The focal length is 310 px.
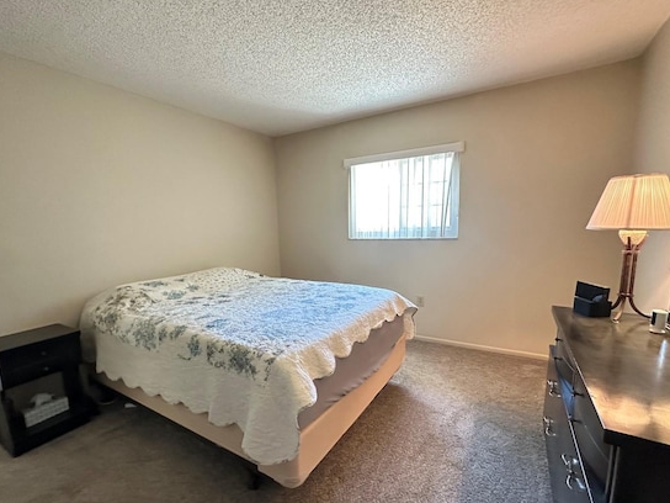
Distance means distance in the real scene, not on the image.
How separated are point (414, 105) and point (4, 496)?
405cm

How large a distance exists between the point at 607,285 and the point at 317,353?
103 inches

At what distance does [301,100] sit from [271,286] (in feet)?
5.75

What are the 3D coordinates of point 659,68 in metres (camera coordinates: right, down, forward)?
(2.04, -1.15, 2.15)

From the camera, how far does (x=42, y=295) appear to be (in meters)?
2.11

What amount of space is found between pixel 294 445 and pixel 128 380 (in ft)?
4.40

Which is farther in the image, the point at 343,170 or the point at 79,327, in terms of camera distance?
the point at 343,170

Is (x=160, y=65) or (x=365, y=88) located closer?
(x=160, y=65)

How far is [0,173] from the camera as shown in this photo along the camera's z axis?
1939 mm

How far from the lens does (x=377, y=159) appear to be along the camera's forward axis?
137 inches

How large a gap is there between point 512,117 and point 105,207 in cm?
354

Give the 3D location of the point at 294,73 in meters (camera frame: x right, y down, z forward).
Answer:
(-0.32, -1.36, 2.47)

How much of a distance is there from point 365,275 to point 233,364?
95.7 inches

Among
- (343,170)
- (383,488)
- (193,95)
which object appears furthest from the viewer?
(343,170)

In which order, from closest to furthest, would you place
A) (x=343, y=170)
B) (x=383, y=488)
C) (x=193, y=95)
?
1. (x=383, y=488)
2. (x=193, y=95)
3. (x=343, y=170)

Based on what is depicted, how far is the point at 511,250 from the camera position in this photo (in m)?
2.98

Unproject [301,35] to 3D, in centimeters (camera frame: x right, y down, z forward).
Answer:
(-22, -132, 198)

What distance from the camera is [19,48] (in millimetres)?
1963

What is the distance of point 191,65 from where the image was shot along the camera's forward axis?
2.28 m

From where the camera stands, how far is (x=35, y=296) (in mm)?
2072

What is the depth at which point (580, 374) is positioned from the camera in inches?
40.6

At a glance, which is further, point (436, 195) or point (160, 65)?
point (436, 195)

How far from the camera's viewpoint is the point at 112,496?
1.42m
